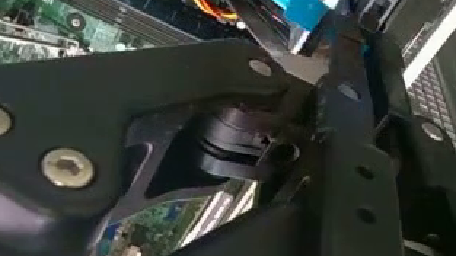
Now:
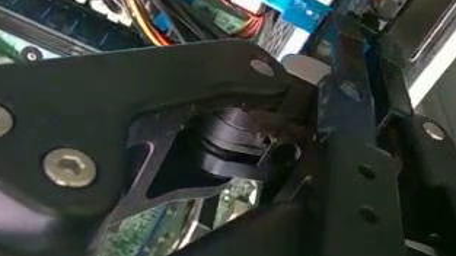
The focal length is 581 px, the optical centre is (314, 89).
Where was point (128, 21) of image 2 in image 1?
out of view
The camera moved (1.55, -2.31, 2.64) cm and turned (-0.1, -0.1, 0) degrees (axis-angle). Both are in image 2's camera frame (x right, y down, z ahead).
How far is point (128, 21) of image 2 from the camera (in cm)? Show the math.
Same point in image 1: out of view, so can't triangulate
Estimated depth ≈ 29.5 cm
